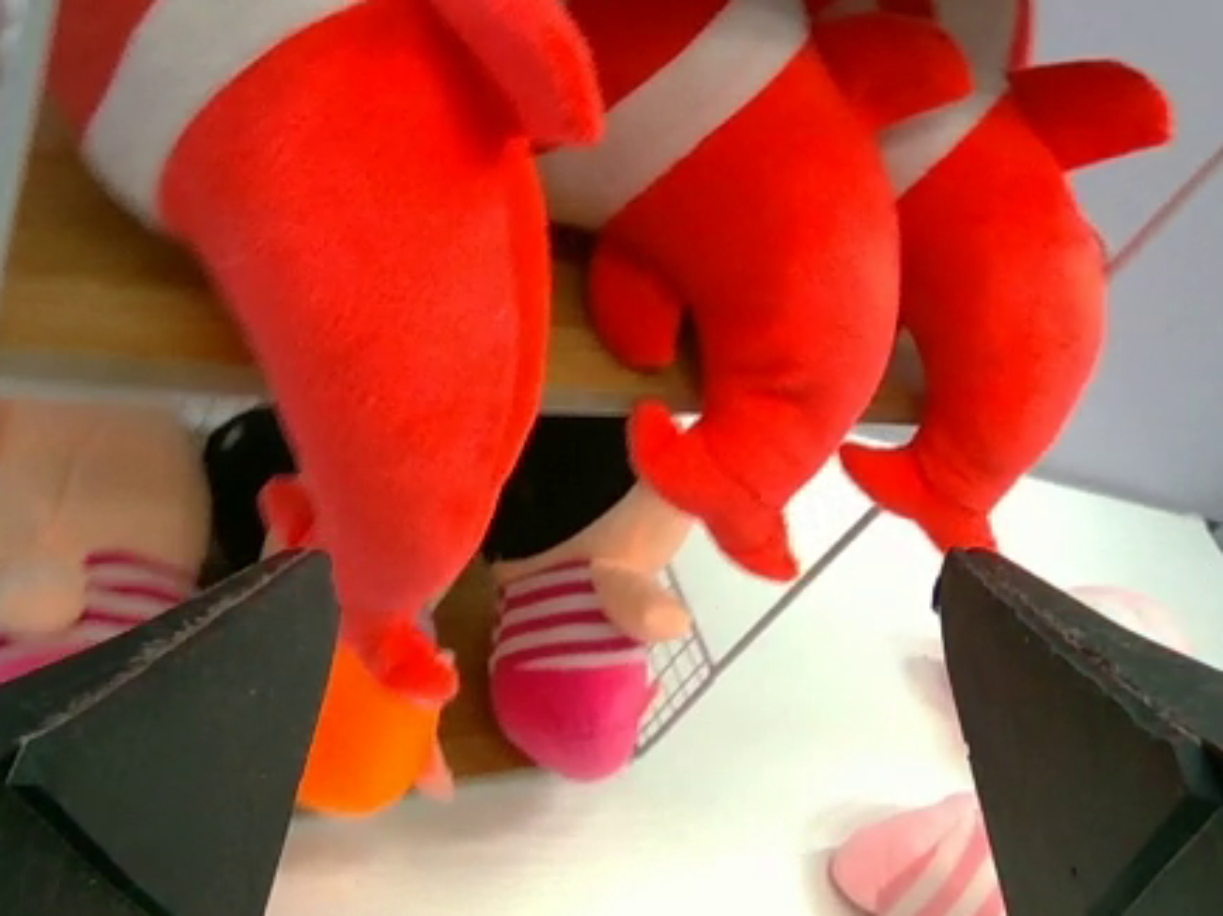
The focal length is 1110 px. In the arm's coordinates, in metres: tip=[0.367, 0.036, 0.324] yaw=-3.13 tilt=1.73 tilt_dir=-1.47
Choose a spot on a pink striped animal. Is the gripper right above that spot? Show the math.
Pink striped animal: at (917, 866)
Where the gripper would land: below the picture
Offset right in the picture ~ 0.277 m
Offset up in the picture ~ 0.154 m
Picture right, in the arm's axes = (cos(yaw), sin(yaw)) = (cos(-3.13), sin(-3.13)) = (-1.000, -0.012)
Picture up, in the arm's axes = (-sin(yaw), cos(yaw)) = (0.012, -1.000)
Move = offset right * picture right + offset up * picture up = 0.277 * (-1.000, -0.012) + 0.154 * (0.012, -1.000) = (-0.275, -0.157) m
Target = tip + move = (0.367, 0.036) + (-0.275, -0.157) = (0.092, -0.121) m
Distance to move = sqrt((-0.275)**2 + (-0.157)**2) = 0.317 m
Lined up (within 0.02 m)? 0.317 >= 0.02, so no
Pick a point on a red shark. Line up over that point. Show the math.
Red shark: at (317, 63)
Where the gripper would land: below the picture
Offset right in the picture ~ -0.066 m
Offset up in the picture ~ 0.076 m
Picture right, in the arm's axes = (cos(yaw), sin(yaw)) = (cos(-3.13), sin(-3.13)) = (-1.000, -0.012)
Picture up, in the arm's axes = (-sin(yaw), cos(yaw)) = (0.012, -1.000)
Move = offset right * picture right + offset up * picture up = -0.066 * (-1.000, -0.012) + 0.076 * (0.012, -1.000) = (0.067, -0.075) m
Target = tip + move = (0.367, 0.036) + (0.067, -0.075) = (0.434, -0.039) m
Distance to move = sqrt(0.067**2 + (-0.075)**2) = 0.101 m
Lined up already (within 0.02 m)? 0.101 >= 0.02, so no
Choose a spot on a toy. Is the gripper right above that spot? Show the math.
Toy: at (998, 243)
Where the gripper would land: below the picture
Offset right in the picture ~ 0.110 m
Offset up in the picture ~ 0.172 m
Picture right, in the arm's axes = (cos(yaw), sin(yaw)) = (cos(-3.13), sin(-3.13)) = (-1.000, -0.012)
Picture up, in the arm's axes = (-sin(yaw), cos(yaw)) = (0.012, -1.000)
Move = offset right * picture right + offset up * picture up = 0.110 * (-1.000, -0.012) + 0.172 * (0.012, -1.000) = (-0.108, -0.173) m
Target = tip + move = (0.367, 0.036) + (-0.108, -0.173) = (0.259, -0.137) m
Distance to move = sqrt((-0.108)**2 + (-0.173)**2) = 0.204 m
Lined up (within 0.02 m)? 0.204 >= 0.02, so no
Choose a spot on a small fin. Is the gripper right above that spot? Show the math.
Small fin: at (1094, 111)
Where the gripper would land: below the picture
Offset right in the picture ~ 0.122 m
Offset up in the picture ~ 0.198 m
Picture right, in the arm's axes = (cos(yaw), sin(yaw)) = (cos(-3.13), sin(-3.13)) = (-1.000, -0.012)
Picture up, in the arm's axes = (-sin(yaw), cos(yaw)) = (0.012, -1.000)
Move = offset right * picture right + offset up * picture up = 0.122 * (-1.000, -0.012) + 0.198 * (0.012, -1.000) = (-0.120, -0.199) m
Target = tip + move = (0.367, 0.036) + (-0.120, -0.199) = (0.247, -0.163) m
Distance to move = sqrt((-0.120)**2 + (-0.199)**2) = 0.232 m
Lined up (within 0.02 m)? 0.232 >= 0.02, so no
